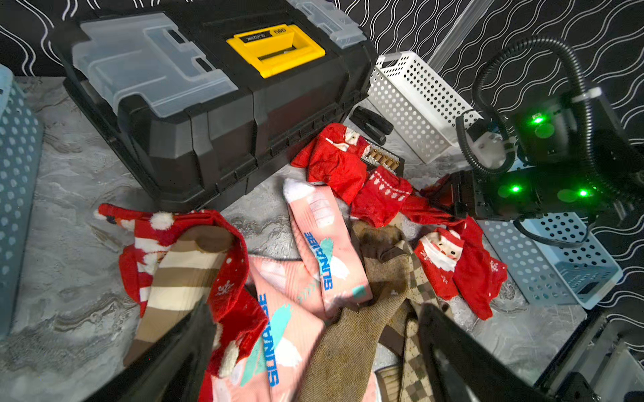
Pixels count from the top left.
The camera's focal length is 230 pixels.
Q1. How far apart are the jaw tips and the tan-brown sock at (181, 279)? Answer in centimetres. Tell me briefly.
A1. Something like 23.8 cm.

